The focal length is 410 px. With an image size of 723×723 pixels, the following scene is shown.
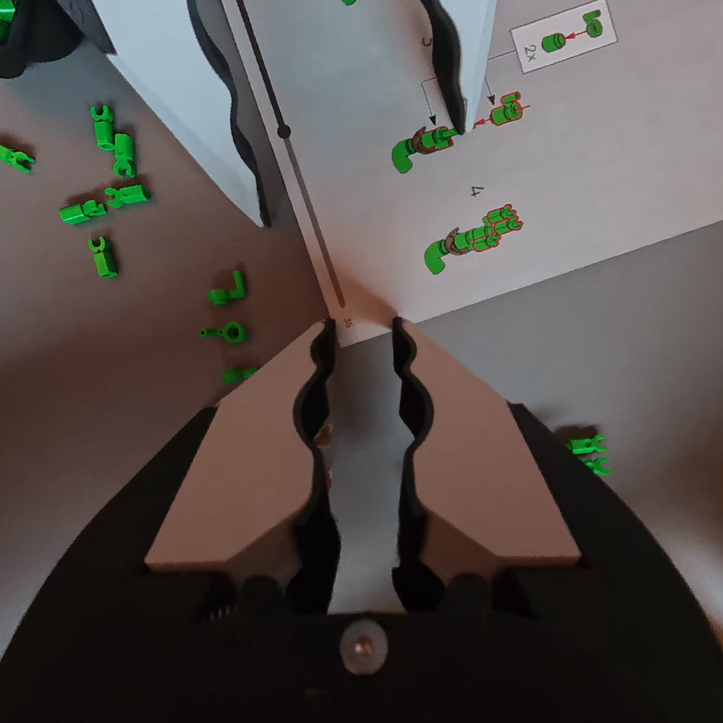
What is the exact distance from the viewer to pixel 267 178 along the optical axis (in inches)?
6.02

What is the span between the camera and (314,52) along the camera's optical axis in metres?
0.15

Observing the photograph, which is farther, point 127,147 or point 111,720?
point 127,147

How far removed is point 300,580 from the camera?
160 millimetres

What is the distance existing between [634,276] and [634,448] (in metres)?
0.07

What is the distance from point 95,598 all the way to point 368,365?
0.11 meters

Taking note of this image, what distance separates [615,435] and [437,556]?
0.12m

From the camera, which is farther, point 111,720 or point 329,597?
point 329,597

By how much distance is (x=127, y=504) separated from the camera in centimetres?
7.3

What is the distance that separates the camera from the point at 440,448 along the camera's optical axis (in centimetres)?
8.3

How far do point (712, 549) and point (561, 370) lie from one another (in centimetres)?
9.2

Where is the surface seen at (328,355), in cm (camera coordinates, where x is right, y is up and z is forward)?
(-1.0, 0.2, 13.1)

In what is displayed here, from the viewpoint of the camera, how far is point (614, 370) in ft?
0.51

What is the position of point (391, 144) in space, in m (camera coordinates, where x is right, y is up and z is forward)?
(0.011, 0.081, 0.152)

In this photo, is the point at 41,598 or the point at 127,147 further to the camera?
the point at 127,147

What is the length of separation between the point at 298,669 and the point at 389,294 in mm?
124

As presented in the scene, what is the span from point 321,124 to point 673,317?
151 millimetres

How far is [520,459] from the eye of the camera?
3.15 inches

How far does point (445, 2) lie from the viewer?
104 millimetres

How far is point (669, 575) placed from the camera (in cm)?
6.1

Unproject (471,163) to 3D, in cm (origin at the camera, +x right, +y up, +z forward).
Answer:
(4.1, 7.4, 15.1)
